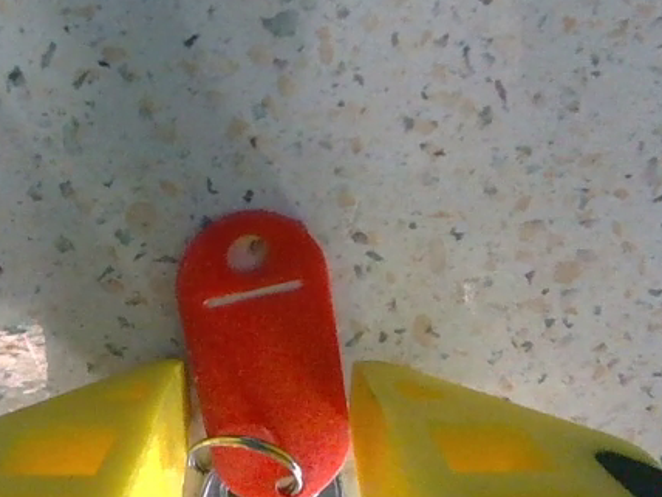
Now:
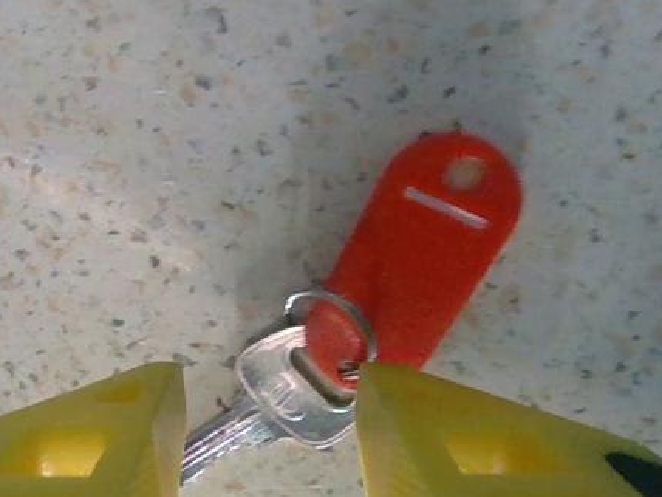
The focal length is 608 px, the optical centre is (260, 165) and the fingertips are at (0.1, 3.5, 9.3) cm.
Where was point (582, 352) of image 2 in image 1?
[511, 331]
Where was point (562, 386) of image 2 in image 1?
[515, 367]
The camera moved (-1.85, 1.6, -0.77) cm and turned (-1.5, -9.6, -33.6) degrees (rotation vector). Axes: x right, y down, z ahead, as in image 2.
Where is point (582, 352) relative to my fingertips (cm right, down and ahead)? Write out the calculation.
Same point in image 1: (511, 331)
Lens distortion: small
Without the rotation = (511, 331) rotated by (1.5, 9.6, 33.6) degrees = (488, 473)
Shift in y = 473 - 352 = 121 px
Pixels from centre = 473 - 165 = 308 px
Depth = (focal length × move down - pixels from centre × move ahead) / shift = (608 × 1.6 - 308 × (-0.77)) / 121 = (972.8 - (-237.16)) / 121 = 1209.96 / 121 = 10.0 cm
Right of the camera = (x - centre x) × depth / focal length = (582 - 260) × 10.0 / 608 = 5.3 cm
Down from the camera = (y - centre y) × depth / focal length = (352 - 165) × 10.0 / 608 = 3.1 cm
Offset = (right, down, depth) - fingertips = (5.3, 3.1, 10.0) - (0.1, 3.5, 9.3) = (5.2, -0.4, 0.7) cm
If I closed now, would that point be between the fingertips? no
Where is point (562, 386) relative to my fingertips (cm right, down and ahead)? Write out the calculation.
Same point in image 1: (515, 367)
Lens distortion: small
Without the rotation = (515, 367) rotated by (1.5, 9.6, 33.6) degrees = (469, 506)
Shift in y = 506 - 386 = 120 px
Pixels from centre = 506 - 165 = 341 px
Depth = (focal length × move down - pixels from centre × move ahead) / shift = (608 × 1.6 - 341 × (-0.77)) / 120 = (972.8 - (-262.57)) / 120 = 1235.37 / 120 = 10.3 cm
Right of the camera = (x - centre x) × depth / focal length = (562 - 260) × 10.3 / 608 = 5.1 cm
Down from the camera = (y - centre y) × depth / focal length = (386 - 165) × 10.3 / 608 = 3.7 cm
Offset = (right, down, depth) - fingertips = (5.1, 3.7, 10.3) - (0.1, 3.5, 9.3) = (5.0, 0.2, 1.0) cm
If I closed now, would that point be between the fingertips? no
